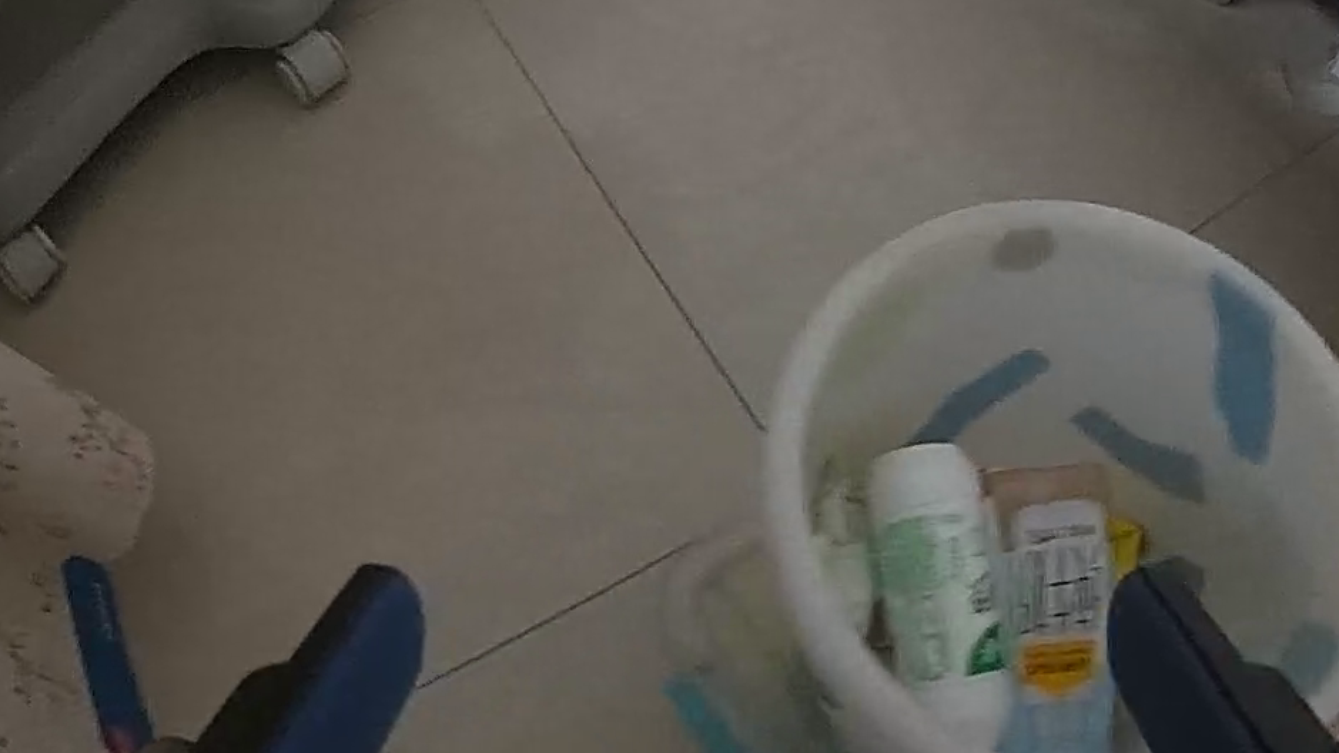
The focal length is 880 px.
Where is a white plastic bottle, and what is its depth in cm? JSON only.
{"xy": [929, 538], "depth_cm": 27.4}
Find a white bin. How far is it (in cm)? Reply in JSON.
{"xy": [1031, 333], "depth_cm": 30.7}
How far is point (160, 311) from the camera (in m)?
0.561
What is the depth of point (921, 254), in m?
0.255
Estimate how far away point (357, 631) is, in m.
0.088
